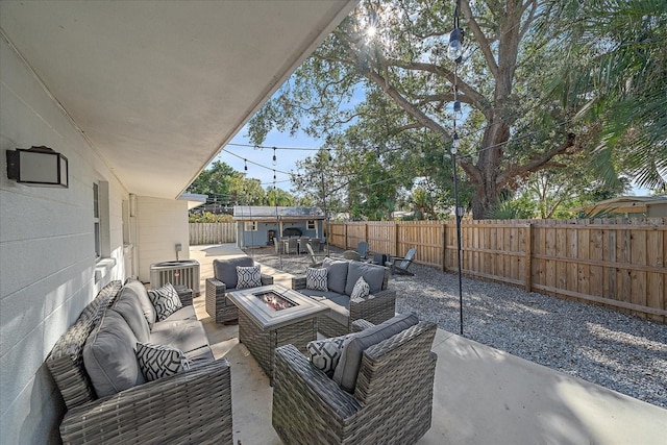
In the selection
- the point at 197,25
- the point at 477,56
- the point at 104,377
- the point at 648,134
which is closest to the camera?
the point at 197,25

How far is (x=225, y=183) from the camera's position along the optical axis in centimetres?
2980

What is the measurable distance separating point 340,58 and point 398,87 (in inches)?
103

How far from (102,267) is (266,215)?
14.8 m

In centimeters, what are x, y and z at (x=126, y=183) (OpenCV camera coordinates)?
(-437, -81, 558)

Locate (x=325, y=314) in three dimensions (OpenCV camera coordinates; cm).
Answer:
(-11, 124, 356)

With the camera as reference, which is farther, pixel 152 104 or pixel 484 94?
pixel 484 94

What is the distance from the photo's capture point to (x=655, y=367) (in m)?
3.08

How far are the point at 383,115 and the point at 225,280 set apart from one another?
7.89 metres

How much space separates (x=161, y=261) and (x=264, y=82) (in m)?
8.14

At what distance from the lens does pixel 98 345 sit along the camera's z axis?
166 centimetres

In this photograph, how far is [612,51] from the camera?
3221mm

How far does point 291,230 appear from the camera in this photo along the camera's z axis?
20297 millimetres

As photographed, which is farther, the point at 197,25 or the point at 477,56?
the point at 477,56

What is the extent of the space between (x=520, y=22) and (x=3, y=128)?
9420 mm

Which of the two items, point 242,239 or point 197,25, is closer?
point 197,25

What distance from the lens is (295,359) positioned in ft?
6.83

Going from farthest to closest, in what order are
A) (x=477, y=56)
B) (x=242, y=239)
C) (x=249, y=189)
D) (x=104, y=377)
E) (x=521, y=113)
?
(x=249, y=189), (x=242, y=239), (x=477, y=56), (x=521, y=113), (x=104, y=377)

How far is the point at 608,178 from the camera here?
3664 millimetres

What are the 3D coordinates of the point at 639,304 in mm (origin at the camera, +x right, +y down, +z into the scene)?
(5177, 1393, 4473)

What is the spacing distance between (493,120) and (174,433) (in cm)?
977

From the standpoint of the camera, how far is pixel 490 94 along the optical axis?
952cm

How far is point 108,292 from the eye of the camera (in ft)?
9.97
